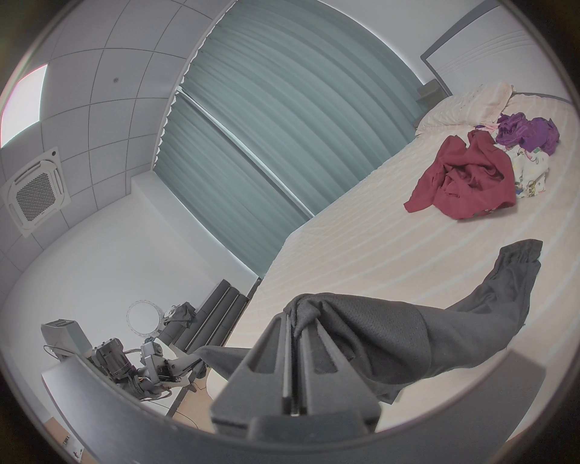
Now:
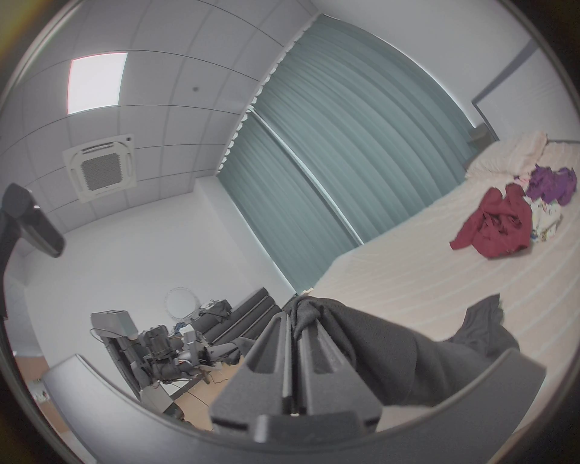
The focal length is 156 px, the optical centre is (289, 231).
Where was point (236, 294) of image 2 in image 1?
[198, 294]
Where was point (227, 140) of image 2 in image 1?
[157, 128]
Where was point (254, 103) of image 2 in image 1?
[182, 83]
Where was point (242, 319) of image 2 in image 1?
[209, 318]
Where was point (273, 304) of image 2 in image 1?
[237, 294]
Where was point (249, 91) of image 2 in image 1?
[176, 70]
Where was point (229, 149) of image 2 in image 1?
[161, 138]
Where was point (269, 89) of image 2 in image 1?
[197, 65]
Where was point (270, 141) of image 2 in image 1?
[202, 122]
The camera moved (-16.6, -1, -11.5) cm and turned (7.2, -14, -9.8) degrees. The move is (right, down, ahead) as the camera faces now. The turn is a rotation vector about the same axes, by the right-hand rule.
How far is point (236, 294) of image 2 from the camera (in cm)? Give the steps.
Same point in image 1: (198, 294)
Lens distortion: too large to triangulate
Estimated depth: about 245.1 cm
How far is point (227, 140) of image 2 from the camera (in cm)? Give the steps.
Same point in image 1: (157, 128)
Lens distortion: too large to triangulate
Estimated depth: about 241.4 cm
